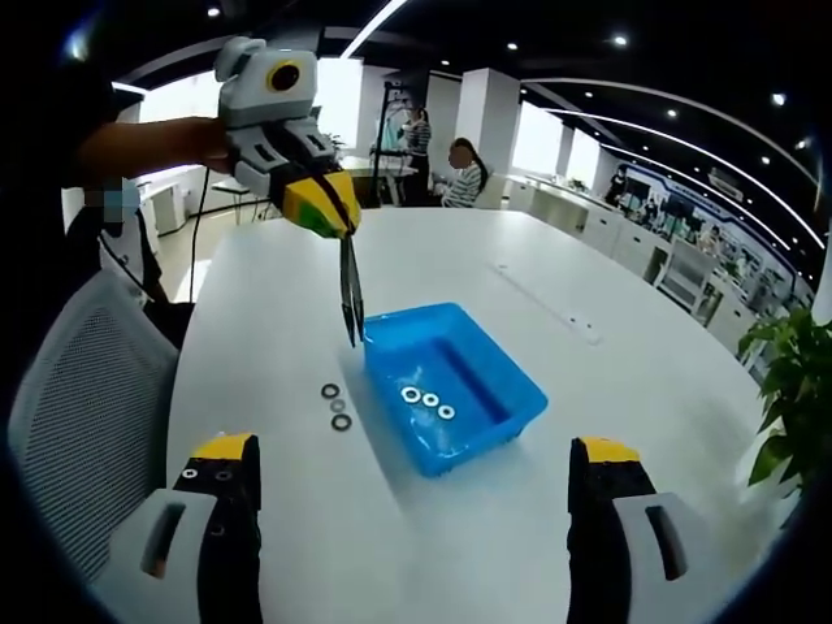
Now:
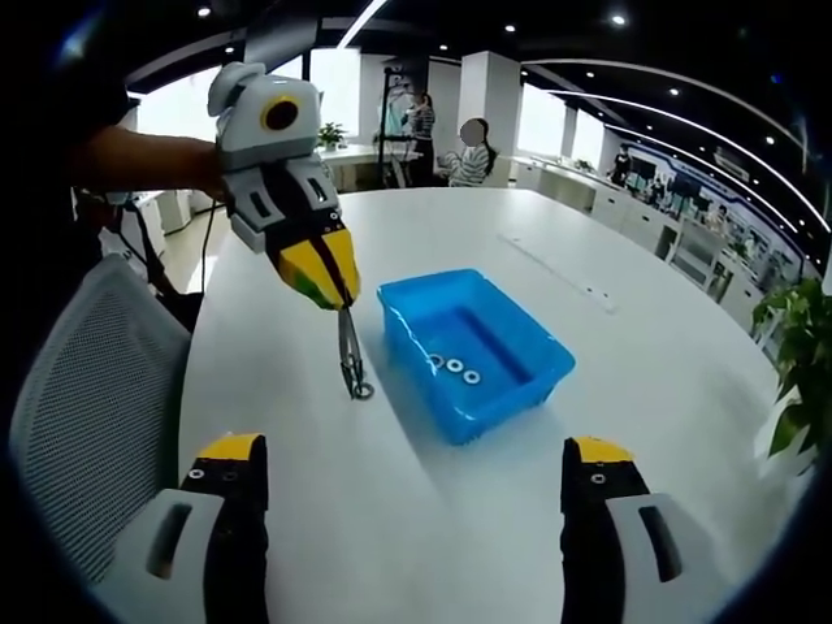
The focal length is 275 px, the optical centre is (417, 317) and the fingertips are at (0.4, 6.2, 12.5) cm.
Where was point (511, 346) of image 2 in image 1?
[487, 381]
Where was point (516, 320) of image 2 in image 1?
[493, 357]
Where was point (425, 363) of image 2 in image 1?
[401, 397]
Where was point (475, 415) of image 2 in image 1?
[446, 452]
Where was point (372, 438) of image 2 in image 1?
[349, 468]
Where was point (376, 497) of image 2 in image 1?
[351, 522]
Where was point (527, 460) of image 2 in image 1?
[497, 494]
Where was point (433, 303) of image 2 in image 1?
[413, 336]
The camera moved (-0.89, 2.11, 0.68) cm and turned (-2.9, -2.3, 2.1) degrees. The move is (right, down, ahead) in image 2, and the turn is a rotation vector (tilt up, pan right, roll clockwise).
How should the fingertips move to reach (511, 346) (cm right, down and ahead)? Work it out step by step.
Match in image 1: (487, 381)
Lens distortion: too large to triangulate
Estimated depth ≈ 27.4 cm
Right of the camera ≈ 9.8 cm
Down from the camera ≈ 3.0 cm
Offset = (right, down, depth) - fingertips = (9.8, 3.0, 27.4) - (0.4, 6.2, 12.5) = (9.4, -3.2, 14.9) cm
Between the fingers? no
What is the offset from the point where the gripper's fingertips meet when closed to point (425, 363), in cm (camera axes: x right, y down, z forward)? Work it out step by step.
Match in image 1: (401, 397)
Lens distortion: too large to triangulate
Estimated depth ≈ 20.2 cm
Right of the camera = (x - centre x) · depth / focal length = (425 - 417) · 20.2 / 275 = 0.6 cm
Down from the camera = (y - centre y) · depth / focal length = (363 - 317) · 20.2 / 275 = 3.4 cm
Offset = (right, down, depth) - fingertips = (0.6, 3.4, 20.2) - (0.4, 6.2, 12.5) = (0.2, -2.8, 7.7) cm
Between the fingers? no
